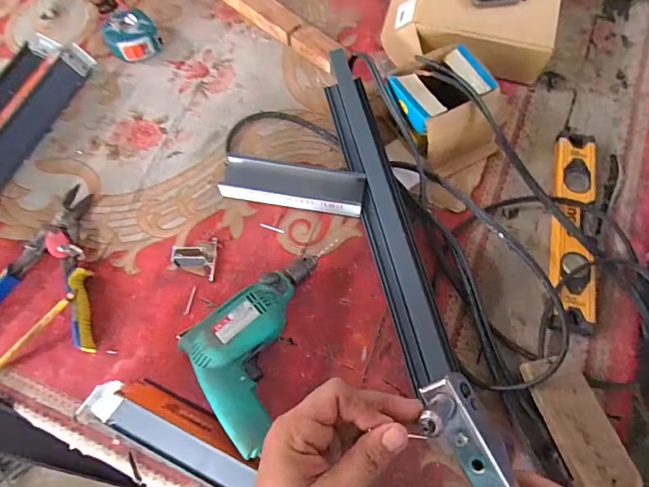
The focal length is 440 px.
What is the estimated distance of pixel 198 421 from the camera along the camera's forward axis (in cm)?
48.0

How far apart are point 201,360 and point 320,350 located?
0.14 m

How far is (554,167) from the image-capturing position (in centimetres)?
64.2

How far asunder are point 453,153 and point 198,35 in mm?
467

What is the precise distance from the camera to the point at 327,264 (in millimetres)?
581

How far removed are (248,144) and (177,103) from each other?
0.14 m

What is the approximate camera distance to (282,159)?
0.66 meters

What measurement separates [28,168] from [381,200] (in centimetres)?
50.9

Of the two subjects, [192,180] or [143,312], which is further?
[192,180]

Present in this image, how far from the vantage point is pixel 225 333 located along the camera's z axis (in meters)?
0.49

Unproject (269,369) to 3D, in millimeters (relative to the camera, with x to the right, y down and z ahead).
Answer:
(-64, 148, 515)

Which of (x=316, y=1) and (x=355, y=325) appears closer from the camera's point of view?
(x=355, y=325)

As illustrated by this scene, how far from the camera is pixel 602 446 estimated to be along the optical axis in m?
0.45

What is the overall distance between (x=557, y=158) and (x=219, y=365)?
54.7 centimetres

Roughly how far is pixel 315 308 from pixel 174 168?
0.29 meters

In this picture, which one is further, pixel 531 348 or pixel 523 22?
pixel 523 22

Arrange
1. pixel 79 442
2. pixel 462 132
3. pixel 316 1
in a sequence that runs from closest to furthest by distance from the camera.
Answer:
pixel 79 442 < pixel 462 132 < pixel 316 1

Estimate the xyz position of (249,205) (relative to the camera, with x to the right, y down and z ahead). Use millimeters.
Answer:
(-106, -53, 618)

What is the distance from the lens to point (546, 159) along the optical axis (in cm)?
65.6

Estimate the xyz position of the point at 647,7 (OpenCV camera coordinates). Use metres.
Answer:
(0.567, -0.413, 0.771)

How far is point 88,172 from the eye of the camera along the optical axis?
0.64 m

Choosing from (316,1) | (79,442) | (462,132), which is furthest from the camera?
(316,1)

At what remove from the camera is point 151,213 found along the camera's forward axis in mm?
609
